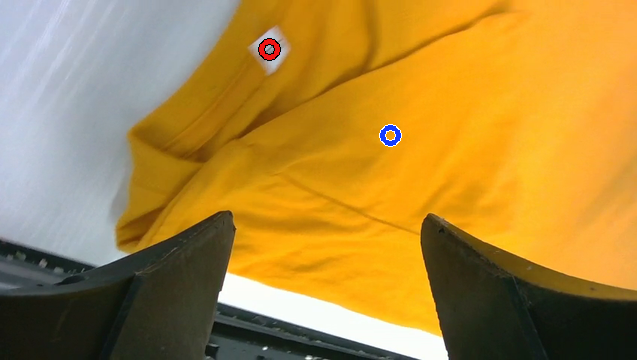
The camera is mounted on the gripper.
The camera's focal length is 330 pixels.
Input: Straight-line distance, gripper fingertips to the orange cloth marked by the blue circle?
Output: ~8.5cm
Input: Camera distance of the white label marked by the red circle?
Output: ~16.1cm
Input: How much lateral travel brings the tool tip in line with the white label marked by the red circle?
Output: Left 2.7cm
